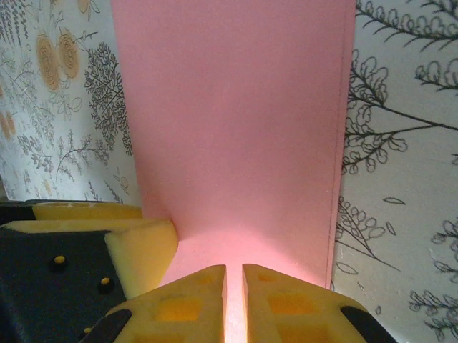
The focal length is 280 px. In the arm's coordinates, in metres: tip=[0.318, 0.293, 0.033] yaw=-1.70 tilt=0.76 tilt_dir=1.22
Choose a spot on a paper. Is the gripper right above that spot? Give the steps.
Paper: pixel (236, 128)
Spot straight below the gripper: (267, 254)
Gap right in the picture ≈ -0.013 m
Gap up in the picture ≈ 0.047 m
Picture right, in the arm's axes = (cos(yaw), sin(yaw)) = (cos(-1.70), sin(-1.70)) = (-0.129, -0.992)
Picture up, in the arm's axes = (-sin(yaw), cos(yaw)) = (0.992, -0.129)
Move = gap right * picture right + gap up * picture up = -0.013 * (-0.129, -0.992) + 0.047 * (0.992, -0.129) = (0.048, 0.007) m
Target = tip + move = (0.318, 0.293) + (0.048, 0.007) = (0.366, 0.300) m
Distance to move = sqrt(0.048^2 + 0.007^2) = 0.049 m
Lined up (within 0.02 m)? 0.049 >= 0.02, so no
